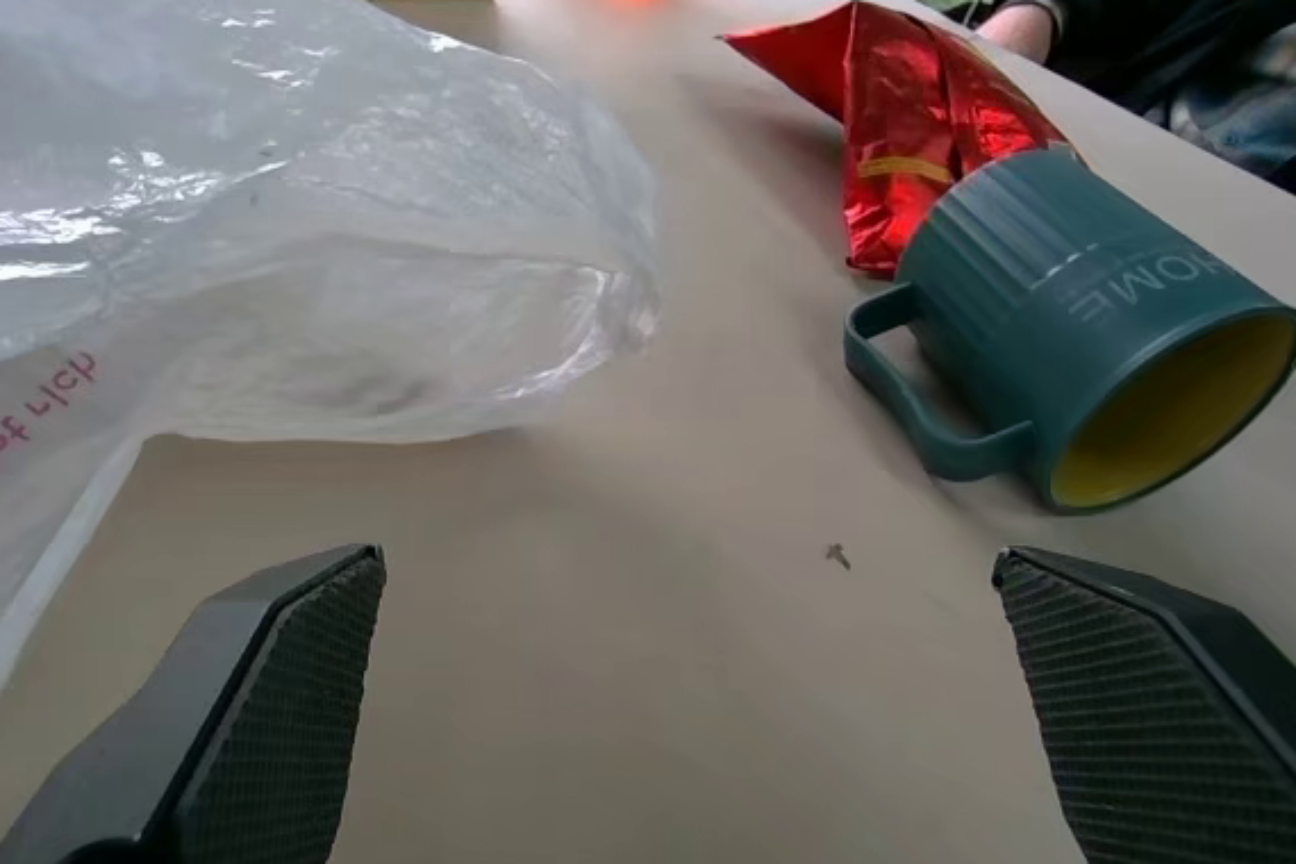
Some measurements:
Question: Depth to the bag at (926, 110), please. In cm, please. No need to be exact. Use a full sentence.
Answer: Measured from the camera, the bag at (926, 110) is 32 cm away.

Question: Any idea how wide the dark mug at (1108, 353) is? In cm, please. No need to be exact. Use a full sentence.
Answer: Width-wise, the dark mug at (1108, 353) comes in at 10 cm.

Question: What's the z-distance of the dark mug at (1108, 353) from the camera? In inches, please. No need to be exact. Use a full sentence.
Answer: Relative to the camera, the dark mug at (1108, 353) sits at a depth of 8 in.

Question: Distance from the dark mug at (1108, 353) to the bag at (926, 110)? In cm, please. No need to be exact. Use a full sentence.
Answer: Going straight from the bag at (926, 110) to the dark mug at (1108, 353) covers 16 cm.

